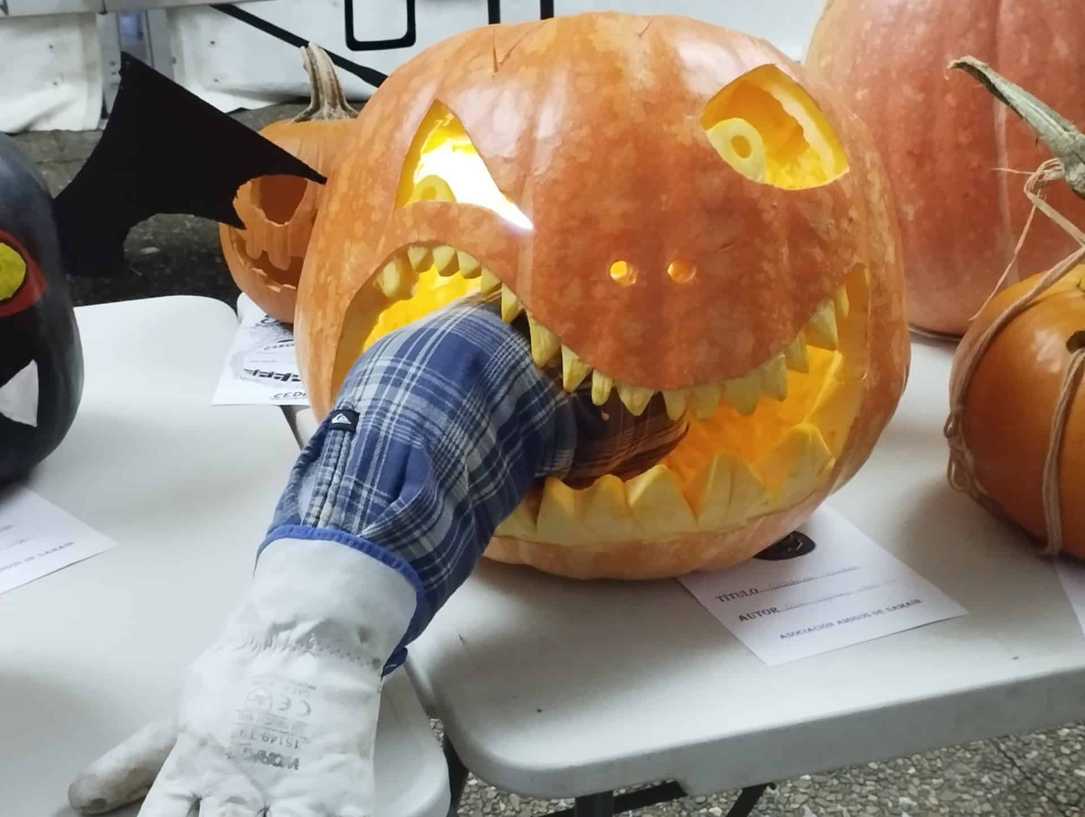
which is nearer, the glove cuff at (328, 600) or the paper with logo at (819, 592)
The glove cuff

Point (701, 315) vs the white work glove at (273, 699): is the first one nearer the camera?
No

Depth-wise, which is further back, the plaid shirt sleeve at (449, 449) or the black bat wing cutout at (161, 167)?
The black bat wing cutout

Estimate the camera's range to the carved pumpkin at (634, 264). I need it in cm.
Approximately 113.2 cm

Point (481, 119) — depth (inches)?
Approximately 46.3 in

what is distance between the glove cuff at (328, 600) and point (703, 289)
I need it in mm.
Approximately 351 mm

